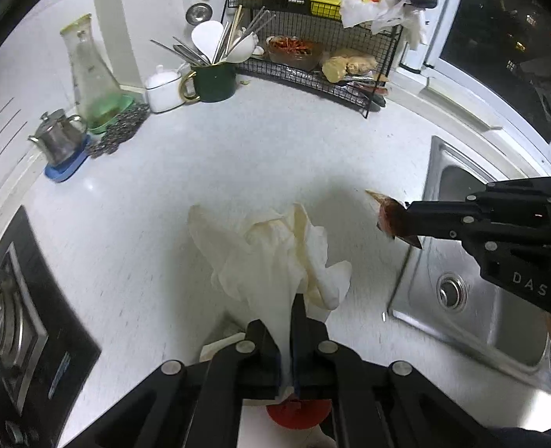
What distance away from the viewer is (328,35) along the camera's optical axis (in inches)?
15.42

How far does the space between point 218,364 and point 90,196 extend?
0.372m

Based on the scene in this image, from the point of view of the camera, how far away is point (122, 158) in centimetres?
33.2

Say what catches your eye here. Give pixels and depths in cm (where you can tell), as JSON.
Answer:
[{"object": "black wire rack", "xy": [320, 77]}, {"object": "crumpled white tissue", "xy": [282, 248]}, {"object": "gas stove", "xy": [12, 319]}, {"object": "white bench", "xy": [242, 162], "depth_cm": 32.5}, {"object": "sink", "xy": [477, 288], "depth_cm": 23.8}]

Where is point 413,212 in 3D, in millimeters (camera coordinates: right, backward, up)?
(89, -134, 9)

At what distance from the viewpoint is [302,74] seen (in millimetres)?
405

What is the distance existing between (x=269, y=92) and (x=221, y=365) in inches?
18.93

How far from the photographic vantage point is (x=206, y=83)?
370 millimetres

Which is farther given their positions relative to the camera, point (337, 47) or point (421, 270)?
point (337, 47)

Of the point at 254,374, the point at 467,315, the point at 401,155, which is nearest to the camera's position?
the point at 254,374

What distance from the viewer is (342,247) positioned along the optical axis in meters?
0.264

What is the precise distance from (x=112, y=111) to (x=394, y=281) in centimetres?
57.9

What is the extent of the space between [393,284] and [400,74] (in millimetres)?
466

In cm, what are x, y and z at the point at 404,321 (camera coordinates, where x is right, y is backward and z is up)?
(14.3, -21.7, -10.7)

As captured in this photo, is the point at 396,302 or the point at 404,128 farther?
the point at 404,128

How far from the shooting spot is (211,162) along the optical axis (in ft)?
1.062

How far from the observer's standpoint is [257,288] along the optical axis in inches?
3.99

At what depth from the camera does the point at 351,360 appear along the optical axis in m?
0.064
